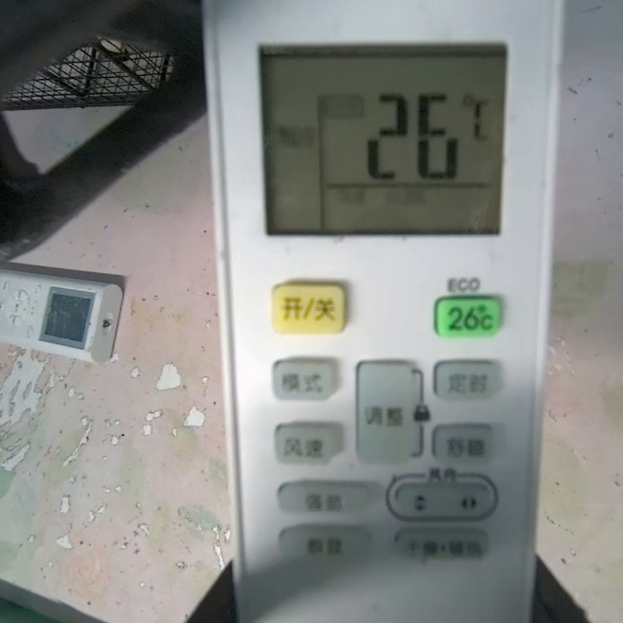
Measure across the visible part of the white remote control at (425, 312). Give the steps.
Physical size: about 4.5 cm
Edge pixels: (221, 312), (549, 312)
Apparent size = 549 - 221 = 328 px
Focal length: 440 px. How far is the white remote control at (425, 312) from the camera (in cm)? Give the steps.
Depth = focal length * physical size / apparent size = 440 * 4.5 / 328 = 6.0 cm
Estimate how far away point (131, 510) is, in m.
0.31
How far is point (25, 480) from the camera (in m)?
0.35
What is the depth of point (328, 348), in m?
0.06
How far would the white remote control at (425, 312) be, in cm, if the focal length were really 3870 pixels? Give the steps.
Depth = focal length * physical size / apparent size = 3870 * 4.5 / 328 = 53.1 cm
